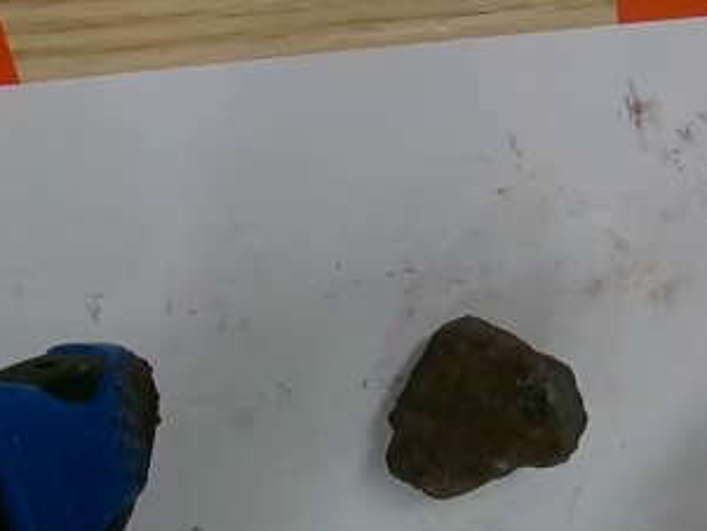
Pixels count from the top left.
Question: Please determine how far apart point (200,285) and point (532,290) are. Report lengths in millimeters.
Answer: Approx. 49 millimeters

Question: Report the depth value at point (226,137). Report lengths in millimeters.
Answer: Approx. 130 millimeters

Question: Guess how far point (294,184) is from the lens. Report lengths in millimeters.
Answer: Approx. 132 millimeters

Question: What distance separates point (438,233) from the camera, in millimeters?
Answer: Approx. 136 millimeters

